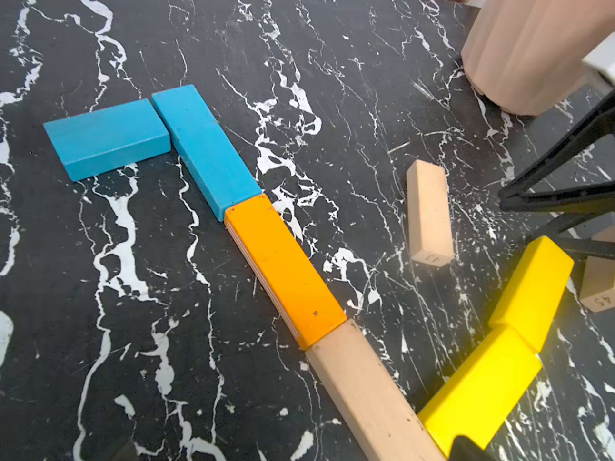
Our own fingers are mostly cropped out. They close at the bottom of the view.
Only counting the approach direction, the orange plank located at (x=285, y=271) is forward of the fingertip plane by 9.8 cm.
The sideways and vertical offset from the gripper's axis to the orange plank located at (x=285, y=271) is 0.5 cm to the left and 0.7 cm up.
